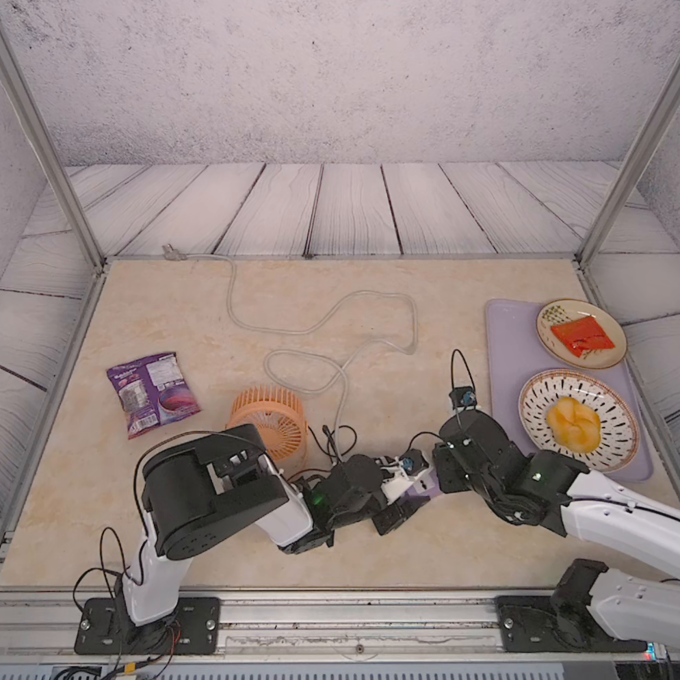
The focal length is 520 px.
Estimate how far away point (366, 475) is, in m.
0.711
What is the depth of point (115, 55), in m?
0.910
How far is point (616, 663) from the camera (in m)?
0.718
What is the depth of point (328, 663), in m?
0.721
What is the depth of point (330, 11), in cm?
86.2
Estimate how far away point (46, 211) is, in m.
1.068
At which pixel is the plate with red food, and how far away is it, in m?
(581, 334), 1.059 m
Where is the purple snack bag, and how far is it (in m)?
(154, 391), 0.969 m
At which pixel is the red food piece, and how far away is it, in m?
(582, 335), 1.059 m
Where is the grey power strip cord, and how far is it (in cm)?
(291, 365), 104.5 cm
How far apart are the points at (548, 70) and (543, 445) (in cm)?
67.0
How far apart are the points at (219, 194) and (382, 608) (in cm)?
83.4
